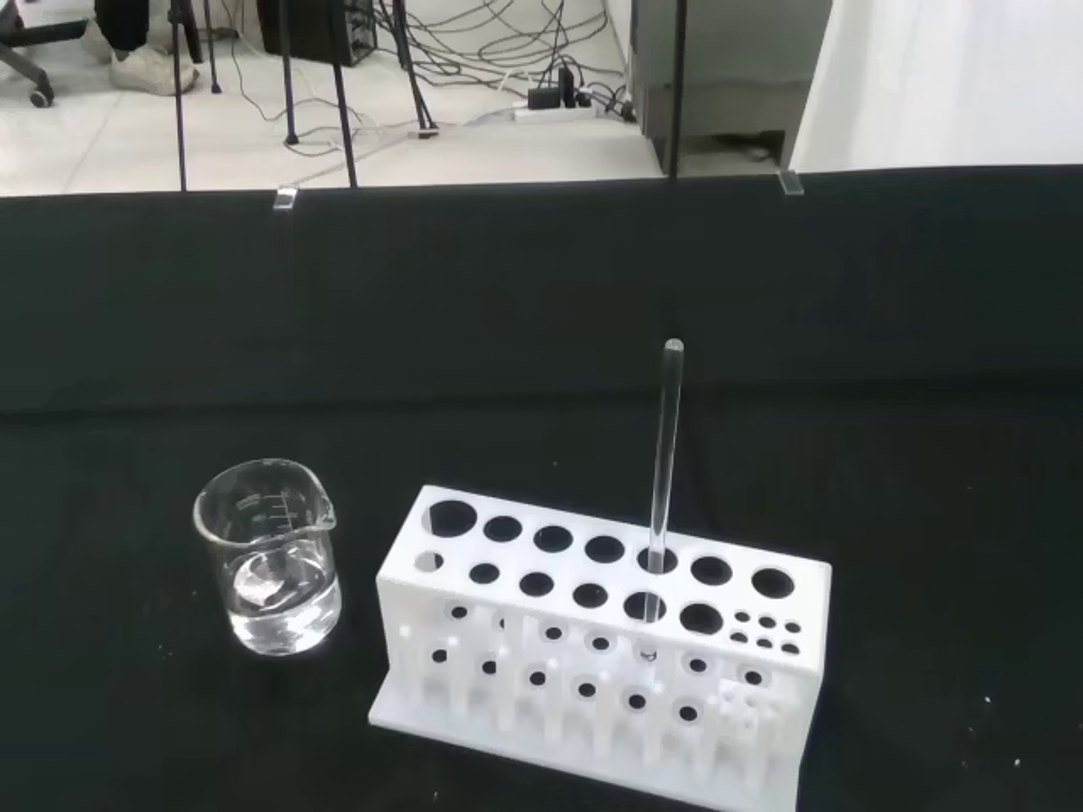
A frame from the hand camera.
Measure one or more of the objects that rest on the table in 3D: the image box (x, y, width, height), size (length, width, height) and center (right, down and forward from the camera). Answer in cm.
1. glass beaker: [193, 458, 149, 198], [7.1, 6.7, 9.8], [-15.2, 8.8, 59.6] cm

